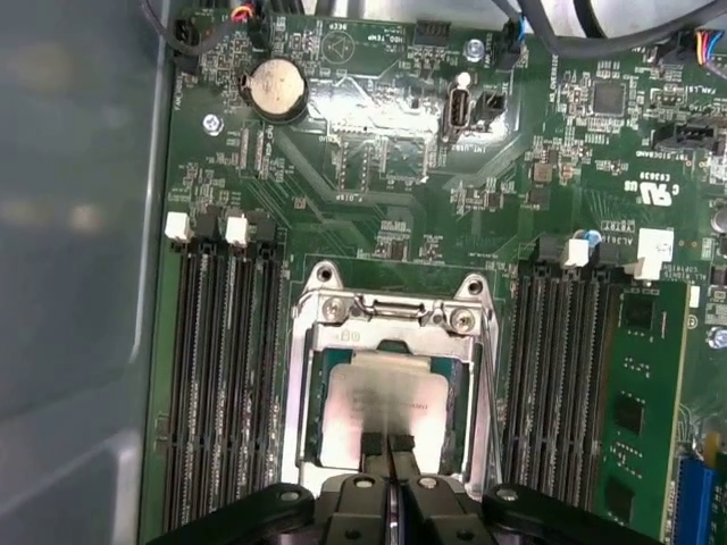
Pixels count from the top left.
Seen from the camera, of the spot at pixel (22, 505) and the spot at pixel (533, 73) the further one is the spot at pixel (533, 73).
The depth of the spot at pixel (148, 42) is 15 cm.
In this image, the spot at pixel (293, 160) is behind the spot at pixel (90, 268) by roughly 4 cm.
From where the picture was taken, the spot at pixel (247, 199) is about 17 cm away.
